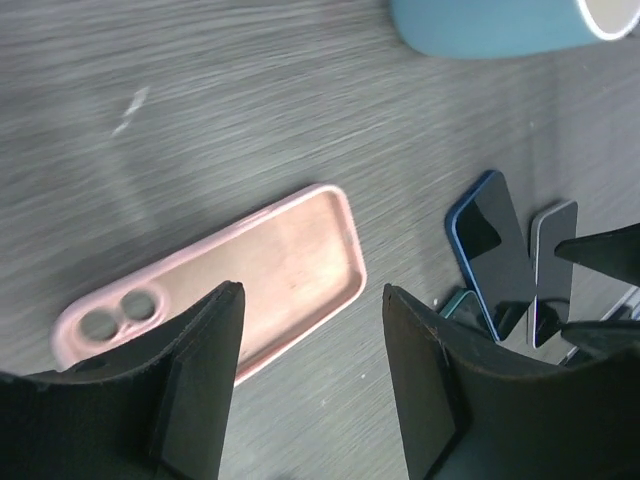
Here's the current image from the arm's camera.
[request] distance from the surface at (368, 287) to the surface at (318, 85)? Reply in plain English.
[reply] Taking depth into account, the surface at (368, 287) and the surface at (318, 85) are 12.8 cm apart.
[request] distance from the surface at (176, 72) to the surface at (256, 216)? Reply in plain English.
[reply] Taking depth into account, the surface at (176, 72) and the surface at (256, 216) are 7.5 cm apart.
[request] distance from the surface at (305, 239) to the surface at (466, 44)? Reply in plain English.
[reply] Taking depth into account, the surface at (305, 239) and the surface at (466, 44) are 13.2 cm apart.
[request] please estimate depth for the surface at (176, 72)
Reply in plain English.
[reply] From the lens, the surface at (176, 72) is about 16.9 cm away.
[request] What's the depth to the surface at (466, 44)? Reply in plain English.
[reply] The surface at (466, 44) is at a depth of 20.1 cm.
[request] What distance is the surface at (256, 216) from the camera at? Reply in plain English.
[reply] The surface at (256, 216) lies at roughly 20.1 cm from the camera.
